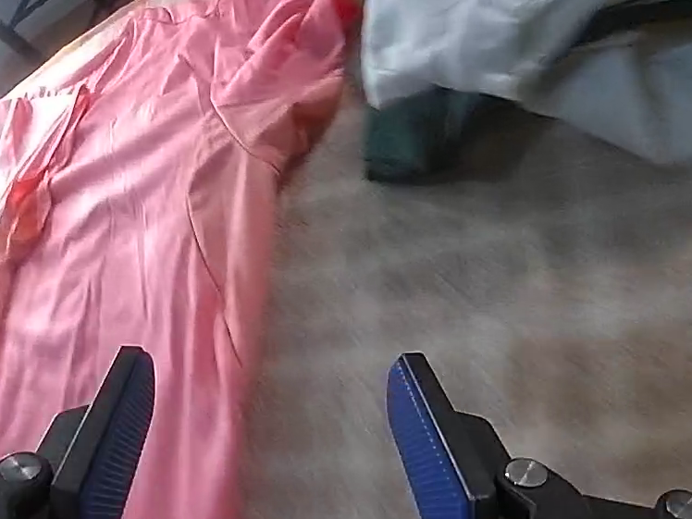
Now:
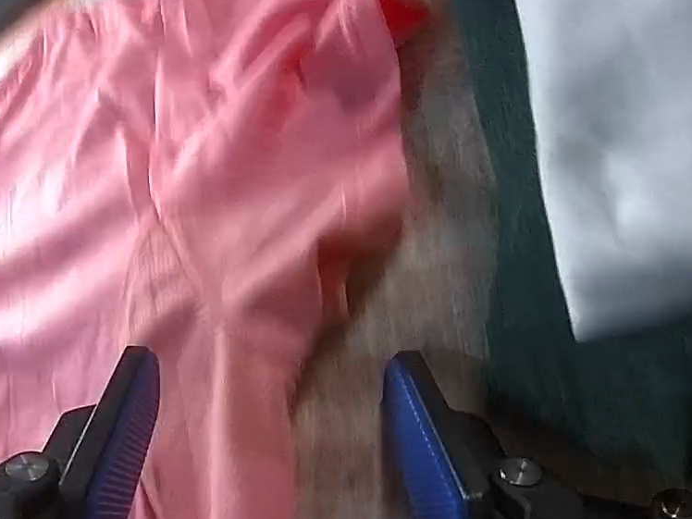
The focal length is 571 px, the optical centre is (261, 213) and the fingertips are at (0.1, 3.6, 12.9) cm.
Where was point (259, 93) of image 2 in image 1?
[271, 50]
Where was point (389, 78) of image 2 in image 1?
[337, 43]
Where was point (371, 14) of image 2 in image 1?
[329, 10]
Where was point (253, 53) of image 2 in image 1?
[270, 30]
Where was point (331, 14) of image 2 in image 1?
[310, 9]
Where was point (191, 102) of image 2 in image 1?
[235, 58]
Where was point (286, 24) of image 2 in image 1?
[290, 15]
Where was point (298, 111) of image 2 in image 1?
[291, 58]
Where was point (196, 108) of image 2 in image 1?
[238, 61]
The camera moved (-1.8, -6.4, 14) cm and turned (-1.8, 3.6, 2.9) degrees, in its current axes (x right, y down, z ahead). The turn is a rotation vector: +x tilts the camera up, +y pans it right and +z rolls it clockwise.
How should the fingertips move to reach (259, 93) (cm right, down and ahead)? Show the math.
In image 1: (271, 50)
Lens distortion: too large to triangulate
Depth by eye: about 16.1 cm
Right of the camera = (x - centre x) * depth / focal length = (259 - 261) * 16.1 / 571 = -0.1 cm
Down from the camera = (y - centre y) * depth / focal length = (93 - 213) * 16.1 / 571 = -3.4 cm
Offset = (right, down, depth) - fingertips = (-0.1, -3.4, 16.1) - (0.1, 3.6, 12.9) = (-0.2, -7.0, 3.2) cm
Between the fingers? no
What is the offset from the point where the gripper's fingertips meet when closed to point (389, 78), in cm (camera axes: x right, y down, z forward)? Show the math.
In image 1: (337, 43)
Lens distortion: small
Corrected for the turn = (337, 43) rotated by (1.8, -3.6, -2.9) degrees = (292, 22)
Disparity in x = 292 - 389 = -97 px
Pixels from centre = 292 - 261 = 31 px
Depth = (focal length * move right - pixels from centre * move ahead) / disparity = (571 * (-1.8) - 31 * 14) / (-97) = (-1027.8 - 434) / (-97) = -1461.8 / (-97) = 15.1 cm
Right of the camera: about 3.5 cm
Down from the camera: about -3.7 cm
Offset = (right, down, depth) - fingertips = (3.5, -3.7, 15.1) - (0.1, 3.6, 12.9) = (3.4, -7.3, 2.2) cm
Between the fingers? no
